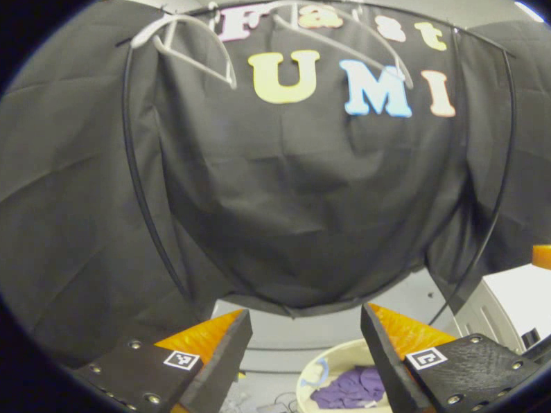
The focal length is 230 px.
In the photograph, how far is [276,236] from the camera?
3.338ft

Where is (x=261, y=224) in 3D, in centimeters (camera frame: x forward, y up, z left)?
(99.8, -9.5, 6.4)

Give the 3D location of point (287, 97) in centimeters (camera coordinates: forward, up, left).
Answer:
(84.8, 53.5, -4.2)

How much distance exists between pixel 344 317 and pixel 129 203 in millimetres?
1266

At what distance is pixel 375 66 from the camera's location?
735 millimetres

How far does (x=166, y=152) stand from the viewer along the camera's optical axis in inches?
37.80

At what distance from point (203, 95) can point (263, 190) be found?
1.927 ft

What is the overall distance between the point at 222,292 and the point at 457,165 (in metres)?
1.60

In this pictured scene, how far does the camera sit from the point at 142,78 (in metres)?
0.75

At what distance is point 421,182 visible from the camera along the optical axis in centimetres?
90.5

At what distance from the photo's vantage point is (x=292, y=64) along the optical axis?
79.1 centimetres

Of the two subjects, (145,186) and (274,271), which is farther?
(274,271)

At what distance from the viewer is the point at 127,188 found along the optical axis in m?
0.80

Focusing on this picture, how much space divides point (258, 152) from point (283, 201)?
0.27 meters

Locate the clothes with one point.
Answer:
[350,387]

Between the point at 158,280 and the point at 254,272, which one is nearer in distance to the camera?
the point at 158,280

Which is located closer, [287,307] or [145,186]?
[145,186]

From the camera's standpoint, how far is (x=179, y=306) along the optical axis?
39.09 inches
